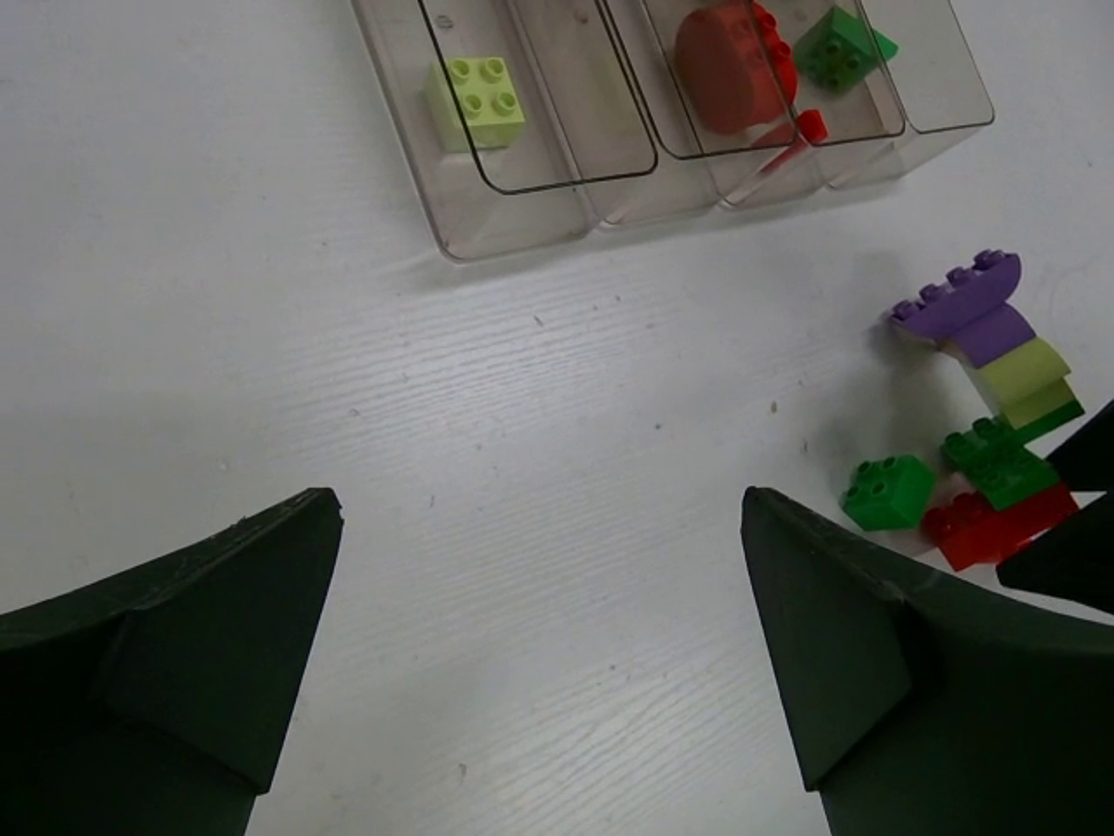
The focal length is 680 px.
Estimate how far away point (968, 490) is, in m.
0.386
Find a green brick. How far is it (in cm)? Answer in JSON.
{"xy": [832, 56], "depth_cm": 39.1}
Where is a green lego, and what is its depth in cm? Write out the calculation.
Pixel: (484, 94)
Edges: (432, 117), (515, 90)
Size in the image = √((515 - 432)² + (117 - 90)²) = 87 px
Physical size ≈ 3.8 cm
Depth = focal length · physical size / size in the image = 680 · 3.8 / 87 = 29.7 cm
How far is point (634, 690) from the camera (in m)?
0.285
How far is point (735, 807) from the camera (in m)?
0.293
